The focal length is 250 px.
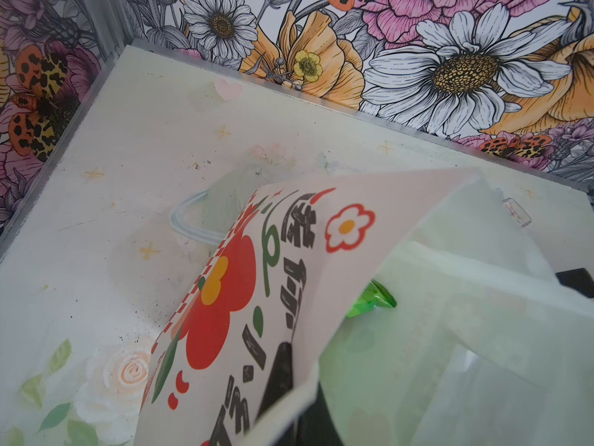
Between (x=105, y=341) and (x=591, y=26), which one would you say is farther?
(x=591, y=26)

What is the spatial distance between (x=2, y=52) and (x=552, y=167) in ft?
3.55

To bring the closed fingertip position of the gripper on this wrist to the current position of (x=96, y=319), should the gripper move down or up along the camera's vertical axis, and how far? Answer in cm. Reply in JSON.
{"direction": "down", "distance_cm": 6.0}

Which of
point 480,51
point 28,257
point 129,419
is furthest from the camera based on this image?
point 480,51

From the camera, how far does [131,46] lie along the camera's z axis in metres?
0.44

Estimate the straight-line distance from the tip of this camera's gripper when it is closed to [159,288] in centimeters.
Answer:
29.6

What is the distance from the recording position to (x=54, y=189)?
334mm

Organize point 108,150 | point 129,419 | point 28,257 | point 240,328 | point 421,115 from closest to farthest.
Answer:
point 240,328
point 129,419
point 28,257
point 108,150
point 421,115

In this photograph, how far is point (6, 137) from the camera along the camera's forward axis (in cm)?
31.5

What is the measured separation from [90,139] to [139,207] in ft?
0.42

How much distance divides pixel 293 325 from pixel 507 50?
0.57 meters

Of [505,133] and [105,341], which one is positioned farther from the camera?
[505,133]

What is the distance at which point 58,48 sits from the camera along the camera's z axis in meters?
0.36

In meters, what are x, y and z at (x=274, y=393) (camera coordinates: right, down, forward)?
(-0.006, 0.045, 0.072)

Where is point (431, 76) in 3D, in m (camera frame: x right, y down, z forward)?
(0.256, -0.262, 0.472)

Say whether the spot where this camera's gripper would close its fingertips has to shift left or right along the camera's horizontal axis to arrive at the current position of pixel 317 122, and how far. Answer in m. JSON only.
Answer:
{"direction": "right", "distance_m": 0.043}

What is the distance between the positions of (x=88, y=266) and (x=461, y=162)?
0.71 meters

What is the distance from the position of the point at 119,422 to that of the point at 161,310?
11.1cm

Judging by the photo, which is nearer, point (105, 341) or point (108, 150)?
point (105, 341)

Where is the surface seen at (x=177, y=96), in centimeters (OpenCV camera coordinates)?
(-21.1, -20.9, 43.3)

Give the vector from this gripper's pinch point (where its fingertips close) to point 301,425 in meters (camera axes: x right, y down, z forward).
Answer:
(0.003, 0.000, -0.031)

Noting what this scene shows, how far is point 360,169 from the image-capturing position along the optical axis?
1.589ft

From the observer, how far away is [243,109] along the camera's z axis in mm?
460

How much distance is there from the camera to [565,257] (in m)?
0.55

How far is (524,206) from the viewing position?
572 mm

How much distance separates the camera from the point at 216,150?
0.42m

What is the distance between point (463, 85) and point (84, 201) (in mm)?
669
